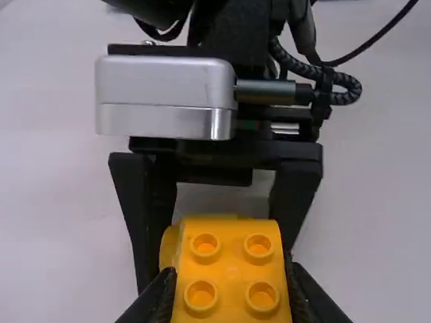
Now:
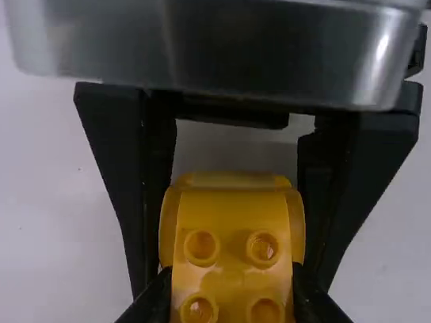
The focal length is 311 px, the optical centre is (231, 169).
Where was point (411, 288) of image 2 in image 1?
[354, 314]
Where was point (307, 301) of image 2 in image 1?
on the gripper
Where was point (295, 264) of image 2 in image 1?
on the gripper
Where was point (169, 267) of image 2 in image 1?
on the gripper
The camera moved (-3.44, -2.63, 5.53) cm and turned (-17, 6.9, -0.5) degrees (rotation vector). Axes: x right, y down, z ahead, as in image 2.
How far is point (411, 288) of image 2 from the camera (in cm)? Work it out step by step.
Match in image 1: (354, 314)
Lens distortion: small
Corrected for the turn = (354, 314) rotated by (17, -6.9, 0.5) degrees = (303, 210)
Shift in x = 303 - 411 = -108 px
Pixels from centre = 303 - 231 = 72 px
Depth = (focal length * move right - pixels from centre * move ahead) / shift = (311 * (-3.44) - 72 * 5.53) / (-108) = (-1069.84 - 398.16) / (-108) = -1468 / (-108) = 13.6 cm
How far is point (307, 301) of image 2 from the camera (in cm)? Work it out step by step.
Match in image 1: it moves with the camera, so can't triangulate
Estimated depth ≈ 6.9 cm
